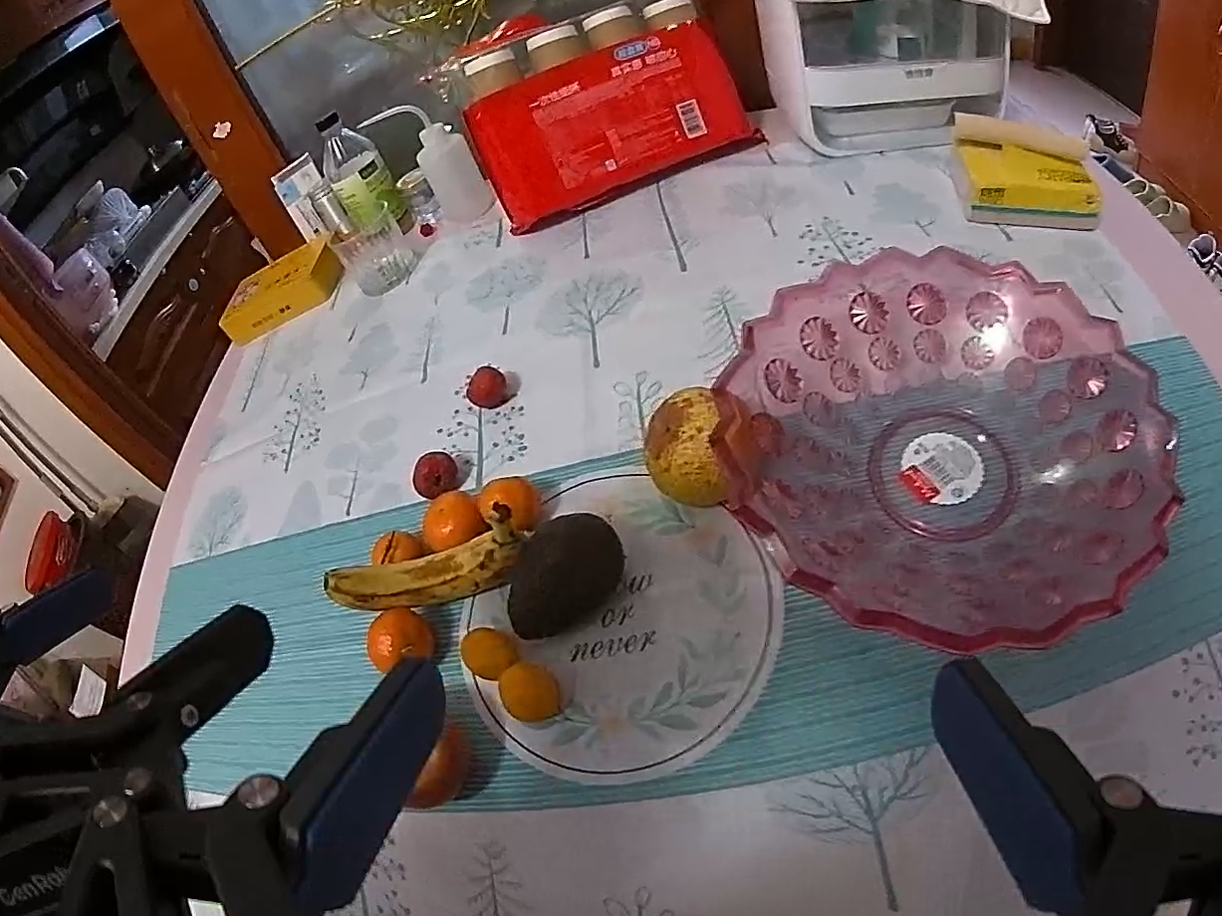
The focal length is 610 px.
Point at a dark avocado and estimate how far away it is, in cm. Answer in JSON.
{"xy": [573, 564], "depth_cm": 33.0}
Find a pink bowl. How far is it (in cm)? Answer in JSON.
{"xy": [965, 473], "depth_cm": 35.5}
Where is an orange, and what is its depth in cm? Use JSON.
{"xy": [395, 635], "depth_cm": 33.2}
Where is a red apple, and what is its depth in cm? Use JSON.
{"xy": [434, 478], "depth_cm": 41.4}
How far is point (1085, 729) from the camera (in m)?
0.262
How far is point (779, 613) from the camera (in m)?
0.339
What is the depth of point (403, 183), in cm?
64.0
